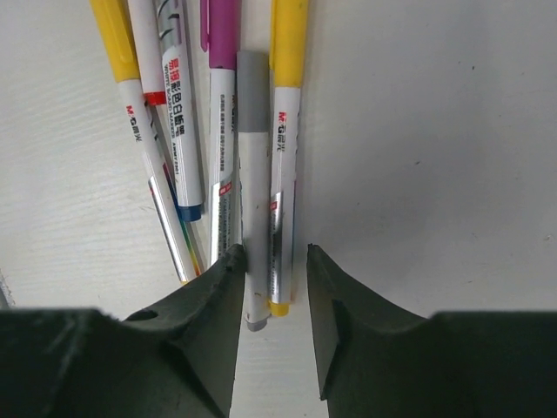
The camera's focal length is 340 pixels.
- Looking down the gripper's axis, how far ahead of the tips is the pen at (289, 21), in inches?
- Approx. 1.9 in.
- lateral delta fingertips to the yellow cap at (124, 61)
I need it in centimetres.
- About 6.2 cm left.
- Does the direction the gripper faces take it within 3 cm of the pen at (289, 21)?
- No
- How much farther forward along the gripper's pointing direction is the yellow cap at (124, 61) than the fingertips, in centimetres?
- Something like 5.3 cm.
